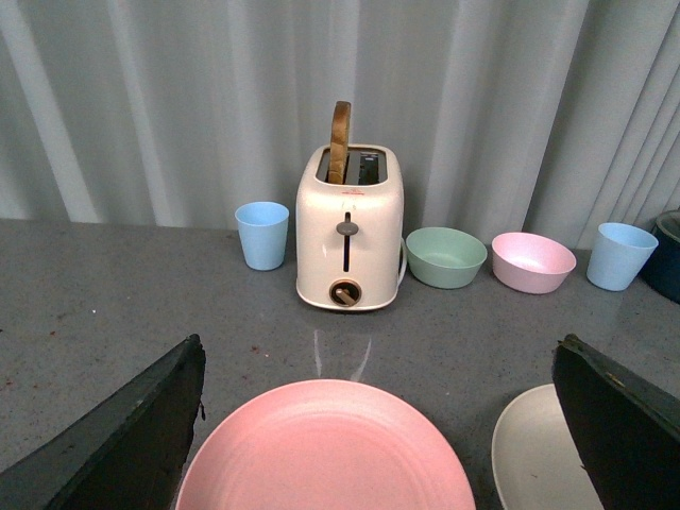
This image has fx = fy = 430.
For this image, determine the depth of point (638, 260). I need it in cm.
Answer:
Approx. 59 cm.
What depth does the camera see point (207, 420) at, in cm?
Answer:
Approx. 42 cm.
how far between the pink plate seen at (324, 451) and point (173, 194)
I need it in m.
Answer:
Approx. 0.51 m.
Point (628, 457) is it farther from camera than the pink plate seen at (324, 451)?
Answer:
Nope.
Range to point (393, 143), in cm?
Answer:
Approx. 68 cm.
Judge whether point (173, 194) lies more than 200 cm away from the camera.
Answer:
Nope.
